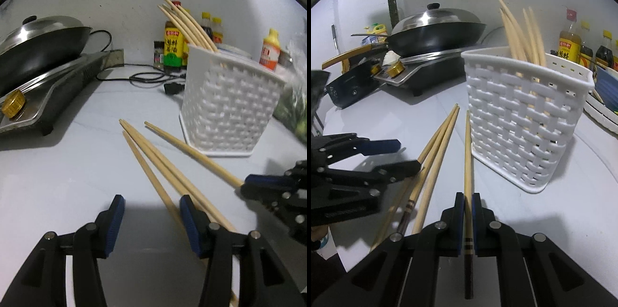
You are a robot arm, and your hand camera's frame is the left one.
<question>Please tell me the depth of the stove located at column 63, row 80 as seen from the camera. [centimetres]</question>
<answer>It's 16.8 centimetres away.</answer>
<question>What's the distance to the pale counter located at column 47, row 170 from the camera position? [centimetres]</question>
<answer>About 14.9 centimetres.</answer>
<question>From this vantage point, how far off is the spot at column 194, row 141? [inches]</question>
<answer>The camera is 6.4 inches from the spot at column 194, row 141.</answer>
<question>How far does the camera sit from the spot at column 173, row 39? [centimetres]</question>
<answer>It's about 33.4 centimetres away.</answer>
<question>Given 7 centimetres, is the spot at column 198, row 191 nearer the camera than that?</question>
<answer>nope</answer>
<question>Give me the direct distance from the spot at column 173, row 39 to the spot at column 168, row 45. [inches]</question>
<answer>Close to 1.2 inches.</answer>
